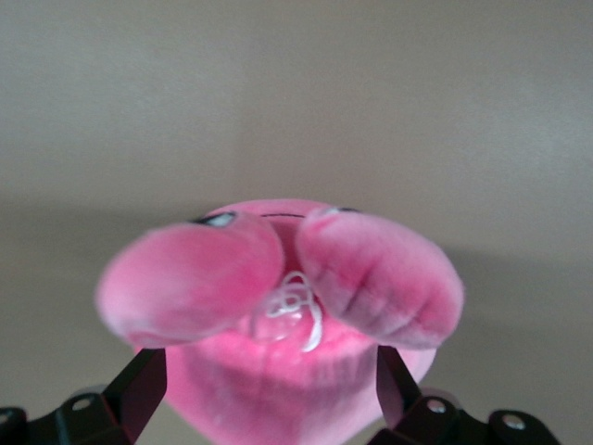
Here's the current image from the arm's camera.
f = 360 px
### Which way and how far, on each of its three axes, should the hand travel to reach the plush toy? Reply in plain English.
The three-part move needed to put the fingertips on the plush toy is 0.4 cm left, 1.5 cm up and 3.5 cm forward.

